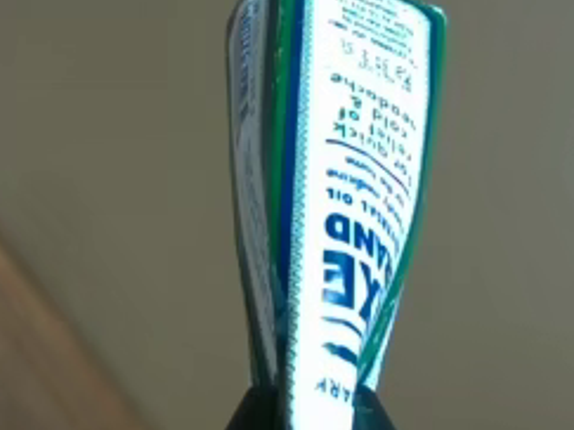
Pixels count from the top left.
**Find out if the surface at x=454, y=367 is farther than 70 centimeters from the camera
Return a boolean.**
False

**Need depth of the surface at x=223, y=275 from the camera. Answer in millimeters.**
382 millimeters

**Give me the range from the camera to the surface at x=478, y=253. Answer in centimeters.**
36.4 centimeters

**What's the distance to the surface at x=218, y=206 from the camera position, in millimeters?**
358 millimeters

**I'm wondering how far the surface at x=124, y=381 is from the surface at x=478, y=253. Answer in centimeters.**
20.5 centimeters

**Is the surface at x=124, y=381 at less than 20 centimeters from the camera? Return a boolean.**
False

